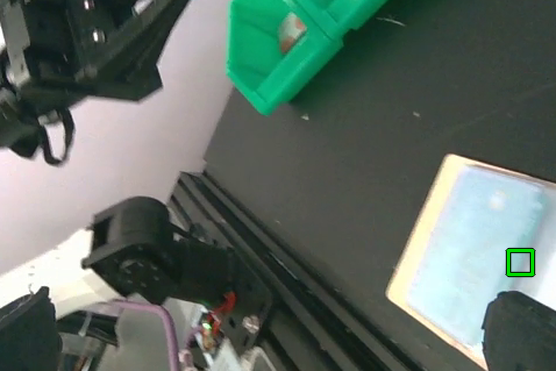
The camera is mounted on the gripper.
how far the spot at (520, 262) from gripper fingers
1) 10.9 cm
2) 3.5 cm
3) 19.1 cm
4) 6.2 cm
3
